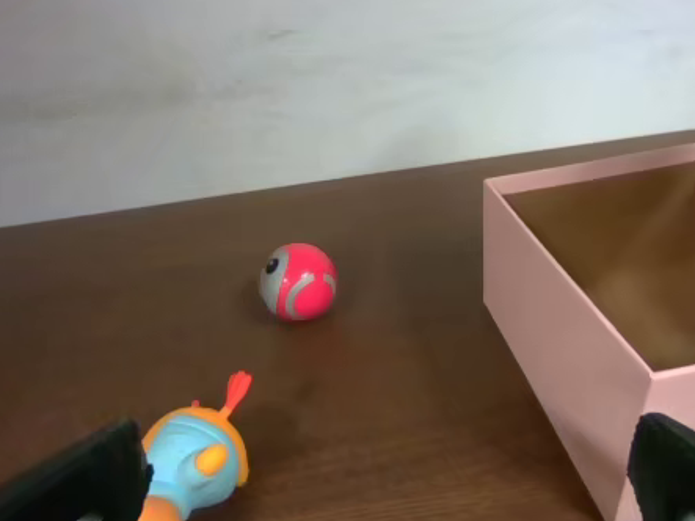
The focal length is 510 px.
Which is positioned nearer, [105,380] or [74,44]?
[105,380]

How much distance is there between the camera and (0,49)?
549mm

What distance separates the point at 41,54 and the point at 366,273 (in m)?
0.412

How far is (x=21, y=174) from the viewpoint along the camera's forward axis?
616 mm

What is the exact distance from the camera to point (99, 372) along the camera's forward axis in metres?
0.397

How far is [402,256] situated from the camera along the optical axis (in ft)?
1.517

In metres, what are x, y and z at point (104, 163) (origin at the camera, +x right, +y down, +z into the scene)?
(-0.278, -0.111, 0.613)

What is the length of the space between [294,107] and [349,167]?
9.5 centimetres

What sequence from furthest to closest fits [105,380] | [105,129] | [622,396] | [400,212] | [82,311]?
[105,129] > [400,212] > [82,311] > [105,380] > [622,396]

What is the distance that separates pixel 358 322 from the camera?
1.295ft

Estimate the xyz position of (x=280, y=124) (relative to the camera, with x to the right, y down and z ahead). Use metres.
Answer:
(-0.076, -0.156, 0.596)

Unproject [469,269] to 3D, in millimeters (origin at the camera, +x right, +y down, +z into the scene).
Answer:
(105, 7, 429)

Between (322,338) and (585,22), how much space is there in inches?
18.18

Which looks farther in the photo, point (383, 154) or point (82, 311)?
point (383, 154)

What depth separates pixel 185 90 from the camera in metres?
0.574

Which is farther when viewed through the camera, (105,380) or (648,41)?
(648,41)

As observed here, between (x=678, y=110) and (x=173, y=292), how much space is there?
62.3 centimetres

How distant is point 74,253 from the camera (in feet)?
1.874

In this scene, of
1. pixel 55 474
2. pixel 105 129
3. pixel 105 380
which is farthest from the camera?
pixel 105 129

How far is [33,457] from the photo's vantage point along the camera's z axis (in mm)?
337

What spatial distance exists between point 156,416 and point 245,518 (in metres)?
0.110

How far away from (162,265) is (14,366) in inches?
5.80

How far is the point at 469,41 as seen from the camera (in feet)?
1.822
